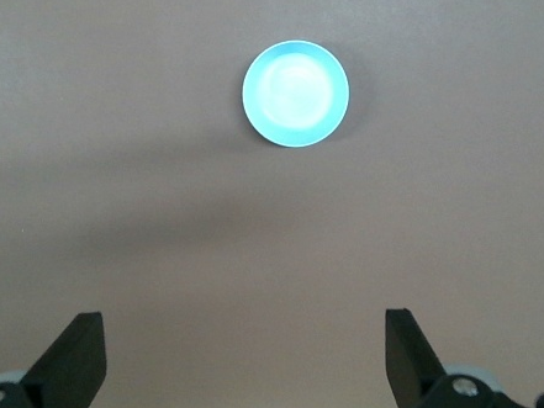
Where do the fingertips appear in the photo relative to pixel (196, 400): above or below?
above

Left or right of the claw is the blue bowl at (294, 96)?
right

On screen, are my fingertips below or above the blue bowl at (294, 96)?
below

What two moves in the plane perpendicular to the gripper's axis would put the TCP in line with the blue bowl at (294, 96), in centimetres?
right 3.5 cm; up 6.9 cm

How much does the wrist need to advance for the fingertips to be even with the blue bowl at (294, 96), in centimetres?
42.1 cm

